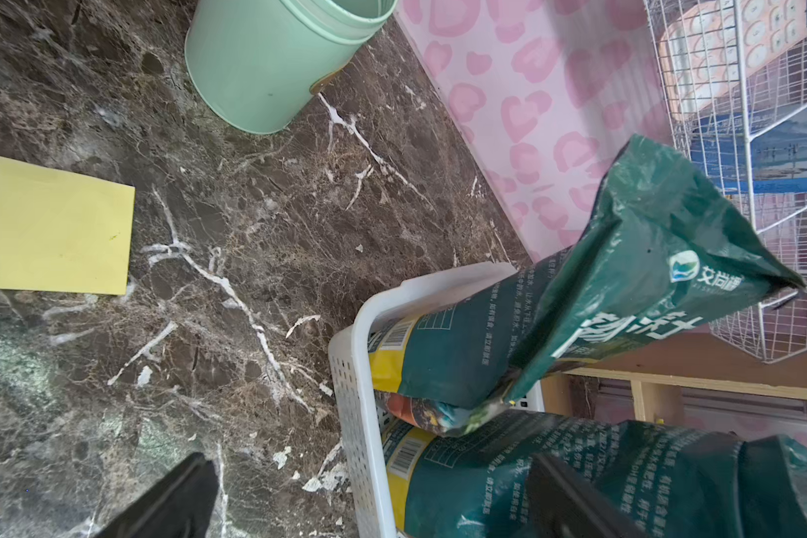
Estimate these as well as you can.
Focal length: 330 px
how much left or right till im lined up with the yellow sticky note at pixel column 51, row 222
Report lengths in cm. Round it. Lining my fingers up with the yellow sticky note at pixel column 51, row 222 takes a sideways move of 21 centimeters to the left.
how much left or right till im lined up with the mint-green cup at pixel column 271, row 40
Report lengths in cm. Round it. Lining my fingers up with the mint-green cup at pixel column 271, row 40 takes a sideways move of 7 centimeters to the left.
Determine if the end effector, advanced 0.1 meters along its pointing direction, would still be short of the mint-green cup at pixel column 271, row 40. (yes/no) yes
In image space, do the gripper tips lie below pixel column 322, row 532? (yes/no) No.
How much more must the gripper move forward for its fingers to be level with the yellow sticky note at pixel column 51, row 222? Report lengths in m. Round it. The forward offset of the yellow sticky note at pixel column 51, row 222 from the gripper's fingertips along the gripper's pointing direction is 0.15 meters.
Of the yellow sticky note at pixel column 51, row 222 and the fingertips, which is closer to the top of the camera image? The yellow sticky note at pixel column 51, row 222 is closer to the top edge than the fingertips.
